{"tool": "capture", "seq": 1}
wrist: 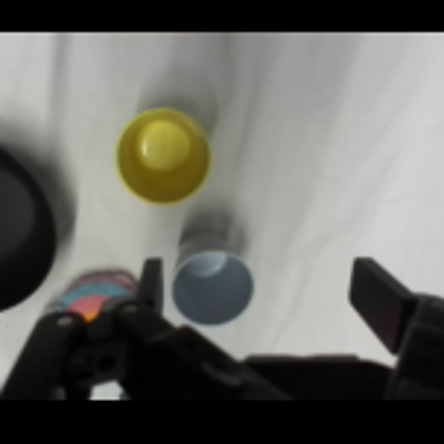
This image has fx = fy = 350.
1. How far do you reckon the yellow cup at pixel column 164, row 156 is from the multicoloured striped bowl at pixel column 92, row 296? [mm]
Measured in 3D, the distance from the yellow cup at pixel column 164, row 156 to the multicoloured striped bowl at pixel column 92, row 296 is 164 mm.
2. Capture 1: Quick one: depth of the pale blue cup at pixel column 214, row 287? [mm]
The scene depth at the pale blue cup at pixel column 214, row 287 is 378 mm.
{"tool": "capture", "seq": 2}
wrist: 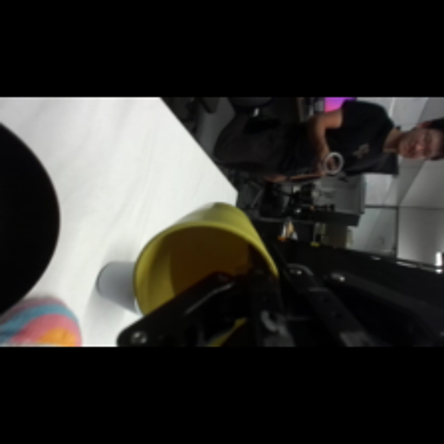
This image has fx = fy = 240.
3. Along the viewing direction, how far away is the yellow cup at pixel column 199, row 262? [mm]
Relative to the camera, the yellow cup at pixel column 199, row 262 sits at a depth of 190 mm.
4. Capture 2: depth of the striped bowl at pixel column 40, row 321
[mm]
The range from the camera to the striped bowl at pixel column 40, row 321 is 238 mm.
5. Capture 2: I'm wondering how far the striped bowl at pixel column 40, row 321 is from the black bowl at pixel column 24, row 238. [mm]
The 3D distance between the black bowl at pixel column 24, row 238 and the striped bowl at pixel column 40, row 321 comes to 86 mm.
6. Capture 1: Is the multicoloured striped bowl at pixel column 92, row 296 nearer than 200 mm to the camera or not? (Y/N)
N
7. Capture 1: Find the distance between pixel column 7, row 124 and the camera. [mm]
Looking through the camera, pixel column 7, row 124 is about 333 mm away.
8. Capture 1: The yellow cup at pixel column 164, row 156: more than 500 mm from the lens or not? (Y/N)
N
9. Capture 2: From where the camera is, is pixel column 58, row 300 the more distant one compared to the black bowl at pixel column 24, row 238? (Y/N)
Y
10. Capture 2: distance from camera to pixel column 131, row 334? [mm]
Along the camera's viewing axis, pixel column 131, row 334 is 81 mm out.
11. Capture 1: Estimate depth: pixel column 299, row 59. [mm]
From where the picture was taken, pixel column 299, row 59 is about 355 mm away.
